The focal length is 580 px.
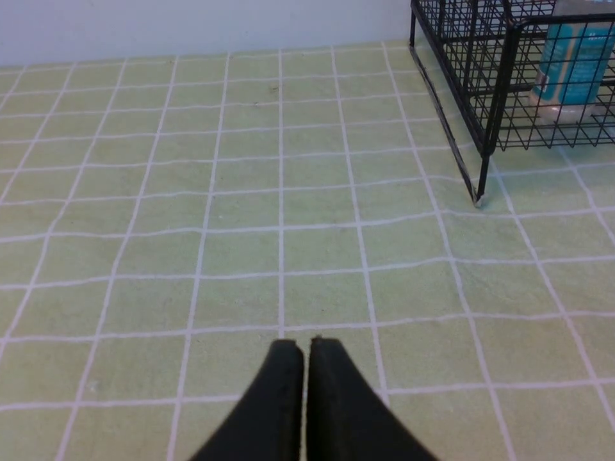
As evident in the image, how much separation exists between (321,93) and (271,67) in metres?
0.07

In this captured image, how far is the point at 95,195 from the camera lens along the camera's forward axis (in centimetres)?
39.0

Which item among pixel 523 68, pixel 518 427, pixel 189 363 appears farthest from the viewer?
pixel 523 68

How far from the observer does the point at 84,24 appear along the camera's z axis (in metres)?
0.53

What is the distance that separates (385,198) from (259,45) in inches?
10.00

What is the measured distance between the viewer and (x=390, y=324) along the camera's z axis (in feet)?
0.97

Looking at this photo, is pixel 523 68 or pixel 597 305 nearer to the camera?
pixel 597 305

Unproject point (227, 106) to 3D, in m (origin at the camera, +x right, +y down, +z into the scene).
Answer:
(-0.066, -0.102, 0.473)

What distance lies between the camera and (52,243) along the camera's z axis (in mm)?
353

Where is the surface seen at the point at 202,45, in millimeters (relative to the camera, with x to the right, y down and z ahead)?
(-99, -175, 547)

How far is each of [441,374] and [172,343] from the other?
0.436 feet

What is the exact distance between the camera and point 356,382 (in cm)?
9.5

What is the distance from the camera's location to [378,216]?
1.184ft

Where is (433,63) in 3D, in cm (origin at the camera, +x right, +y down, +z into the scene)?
(11.0, -14.6, 51.1)

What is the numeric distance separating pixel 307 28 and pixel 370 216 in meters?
0.26

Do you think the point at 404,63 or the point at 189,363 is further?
the point at 404,63

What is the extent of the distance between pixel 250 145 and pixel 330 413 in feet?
1.17

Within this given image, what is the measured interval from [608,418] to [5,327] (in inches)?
11.68

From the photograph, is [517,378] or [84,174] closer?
[517,378]

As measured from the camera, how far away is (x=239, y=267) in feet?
1.09

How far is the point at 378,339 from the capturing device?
0.950 ft

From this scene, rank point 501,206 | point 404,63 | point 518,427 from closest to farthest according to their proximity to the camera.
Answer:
1. point 518,427
2. point 501,206
3. point 404,63

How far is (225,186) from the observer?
39.1 cm
